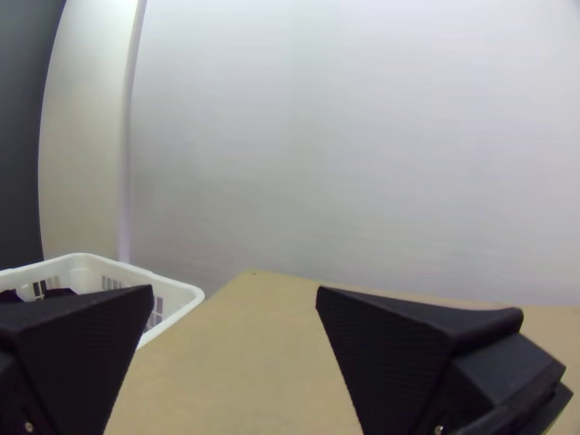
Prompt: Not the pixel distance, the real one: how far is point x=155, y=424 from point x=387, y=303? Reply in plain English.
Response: Roughly 22.9 centimetres.

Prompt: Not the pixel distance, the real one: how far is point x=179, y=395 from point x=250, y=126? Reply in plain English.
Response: Roughly 55.3 centimetres.

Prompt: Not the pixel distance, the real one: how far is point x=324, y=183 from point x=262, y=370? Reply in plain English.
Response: Roughly 42.2 centimetres.

